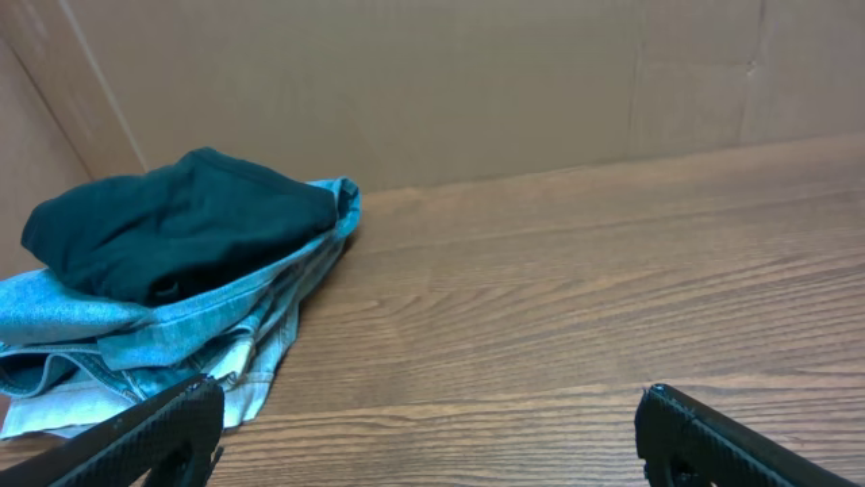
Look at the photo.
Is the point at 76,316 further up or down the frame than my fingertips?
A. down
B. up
B.
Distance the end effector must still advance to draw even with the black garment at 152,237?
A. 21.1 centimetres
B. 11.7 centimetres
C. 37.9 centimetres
A.
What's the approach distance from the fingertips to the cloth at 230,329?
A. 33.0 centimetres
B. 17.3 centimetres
B.
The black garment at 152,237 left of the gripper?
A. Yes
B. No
A.
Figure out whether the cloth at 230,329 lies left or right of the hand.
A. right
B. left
B.
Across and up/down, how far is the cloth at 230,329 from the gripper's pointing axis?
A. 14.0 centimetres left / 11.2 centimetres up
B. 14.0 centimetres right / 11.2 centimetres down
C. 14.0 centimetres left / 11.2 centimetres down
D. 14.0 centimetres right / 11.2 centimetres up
C.
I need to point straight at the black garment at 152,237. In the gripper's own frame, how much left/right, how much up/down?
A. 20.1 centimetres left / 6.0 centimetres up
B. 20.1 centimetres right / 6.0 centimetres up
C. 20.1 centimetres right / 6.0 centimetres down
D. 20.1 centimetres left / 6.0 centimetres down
D.
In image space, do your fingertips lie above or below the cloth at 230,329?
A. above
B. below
B.
